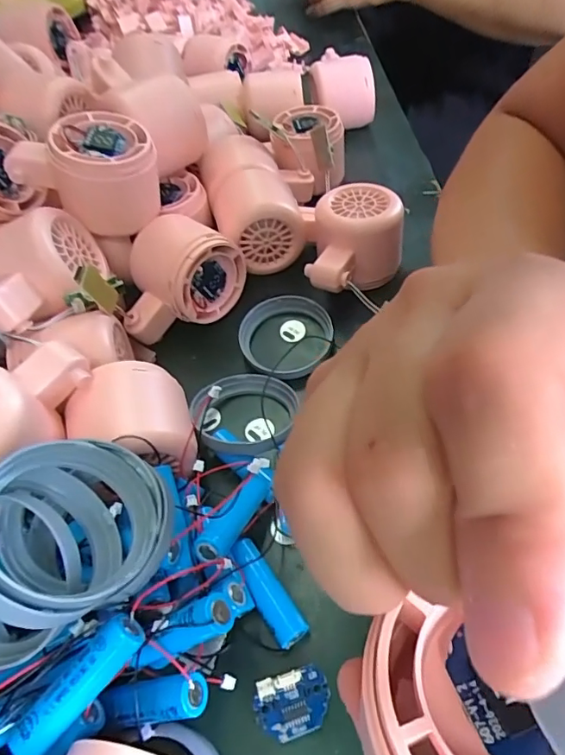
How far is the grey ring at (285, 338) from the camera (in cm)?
31.4
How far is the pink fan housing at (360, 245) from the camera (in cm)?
33.2
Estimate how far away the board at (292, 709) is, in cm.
20.1
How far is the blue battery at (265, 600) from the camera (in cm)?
22.2
